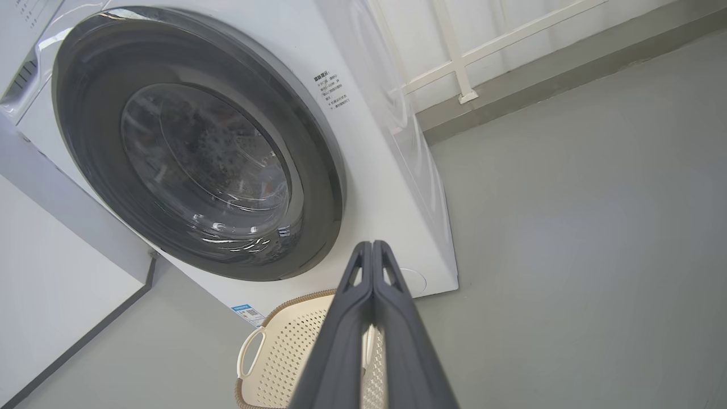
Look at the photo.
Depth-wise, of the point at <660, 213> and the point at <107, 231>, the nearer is the point at <660, 213>.
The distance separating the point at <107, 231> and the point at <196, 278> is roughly 1272 millimeters.
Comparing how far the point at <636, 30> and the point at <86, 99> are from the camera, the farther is the point at <636, 30>.
